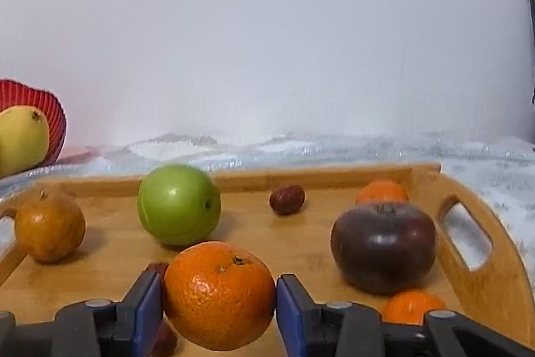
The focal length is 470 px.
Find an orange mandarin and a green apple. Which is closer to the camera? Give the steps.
Orange mandarin: at (219, 294), depth: about 13.4 cm
Green apple: at (179, 204), depth: about 31.3 cm
Depths: 13.4 < 31.3
Closer to the camera: orange mandarin
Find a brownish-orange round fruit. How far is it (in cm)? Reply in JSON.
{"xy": [50, 231], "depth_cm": 31.3}
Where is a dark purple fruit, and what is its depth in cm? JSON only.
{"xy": [384, 247], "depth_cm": 24.7}
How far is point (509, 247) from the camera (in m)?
0.24
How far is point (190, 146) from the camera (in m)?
0.66
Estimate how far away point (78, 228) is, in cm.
32.8
